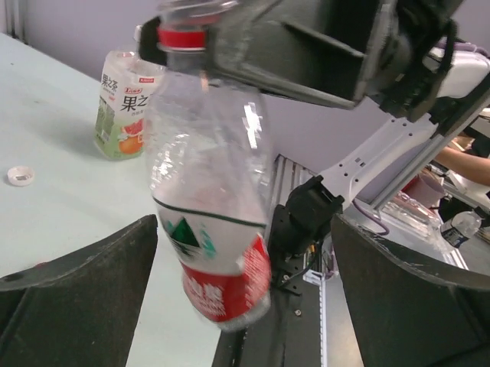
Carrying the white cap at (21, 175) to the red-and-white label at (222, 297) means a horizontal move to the right in the frame.
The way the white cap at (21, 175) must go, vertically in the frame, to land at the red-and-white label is down.
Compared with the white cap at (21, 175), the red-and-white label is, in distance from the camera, closer.
